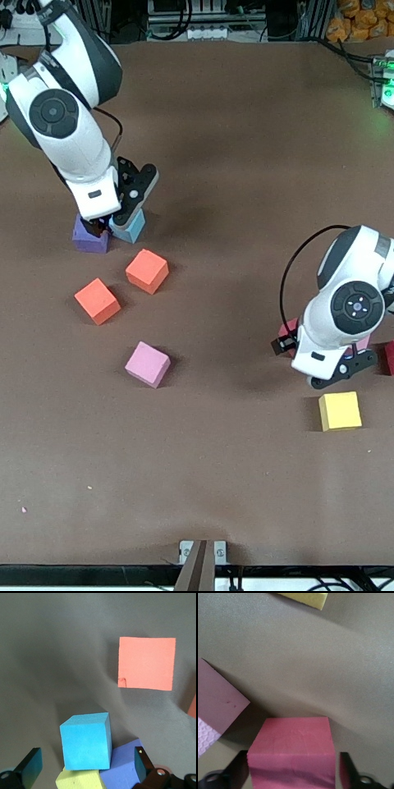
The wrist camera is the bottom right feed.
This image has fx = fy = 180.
In the eye-in-hand camera, the up/down gap between the gripper's aim and the red foam cube seen at (291,754) is 28 mm up.
